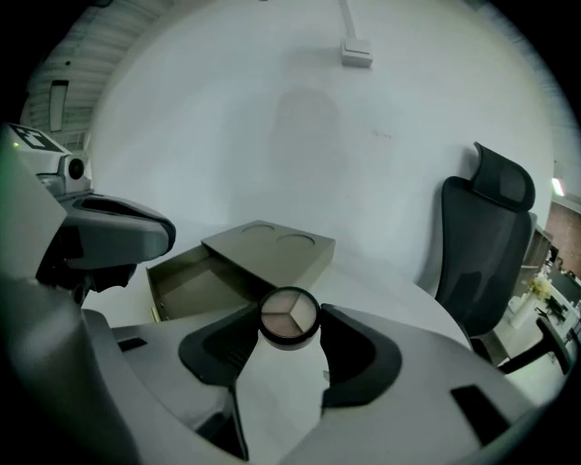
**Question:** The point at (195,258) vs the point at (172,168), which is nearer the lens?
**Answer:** The point at (195,258) is in front.

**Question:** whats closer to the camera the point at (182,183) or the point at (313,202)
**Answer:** It's the point at (313,202).

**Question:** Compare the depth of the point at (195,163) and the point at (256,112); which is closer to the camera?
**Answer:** Going with the point at (256,112).

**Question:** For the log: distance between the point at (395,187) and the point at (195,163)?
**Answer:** Looks like 27.3 inches.

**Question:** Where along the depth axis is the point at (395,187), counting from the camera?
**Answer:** 13.2 inches or so.

